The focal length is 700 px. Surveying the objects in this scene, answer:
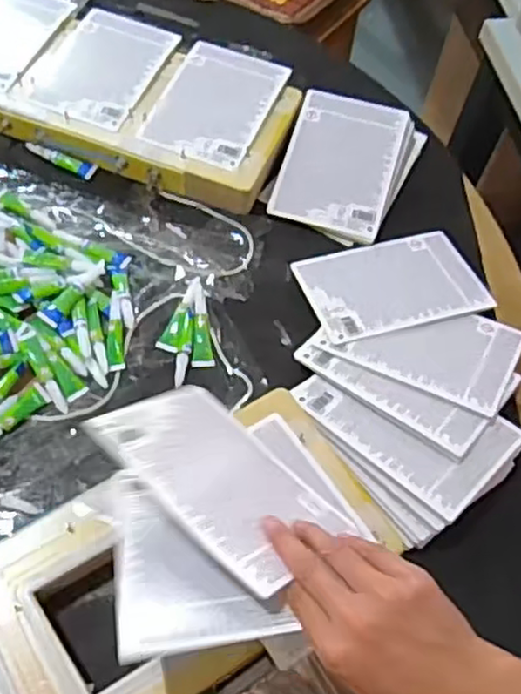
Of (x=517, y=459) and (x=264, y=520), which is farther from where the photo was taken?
(x=517, y=459)

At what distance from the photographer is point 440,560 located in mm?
581

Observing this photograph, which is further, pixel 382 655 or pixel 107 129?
pixel 107 129

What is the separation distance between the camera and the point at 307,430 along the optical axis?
579 mm

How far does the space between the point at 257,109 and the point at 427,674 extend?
0.59m

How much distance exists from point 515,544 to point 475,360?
0.531 feet

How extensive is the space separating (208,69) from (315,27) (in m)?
0.50

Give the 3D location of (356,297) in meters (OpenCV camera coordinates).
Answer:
(0.092, -0.047, 0.682)

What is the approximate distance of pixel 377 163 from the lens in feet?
2.48

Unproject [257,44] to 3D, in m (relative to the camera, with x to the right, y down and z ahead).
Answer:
(-0.005, -0.373, 0.888)

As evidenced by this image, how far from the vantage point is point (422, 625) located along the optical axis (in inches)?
14.65

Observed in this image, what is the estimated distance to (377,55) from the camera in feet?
7.03

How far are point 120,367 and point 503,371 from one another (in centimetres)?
34.0

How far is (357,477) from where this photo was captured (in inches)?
22.04

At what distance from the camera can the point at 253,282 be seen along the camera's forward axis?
2.280ft

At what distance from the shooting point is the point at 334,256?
28.15 inches

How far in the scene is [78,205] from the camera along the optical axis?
722 mm

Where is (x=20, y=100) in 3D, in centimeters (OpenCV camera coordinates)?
(-25.9, -26.4, 75.0)

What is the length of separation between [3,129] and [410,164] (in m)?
0.44

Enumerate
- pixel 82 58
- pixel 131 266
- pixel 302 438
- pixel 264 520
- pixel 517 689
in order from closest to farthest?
1. pixel 517 689
2. pixel 264 520
3. pixel 302 438
4. pixel 131 266
5. pixel 82 58

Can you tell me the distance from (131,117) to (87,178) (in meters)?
0.08

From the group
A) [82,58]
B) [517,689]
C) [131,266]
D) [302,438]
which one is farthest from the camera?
[82,58]
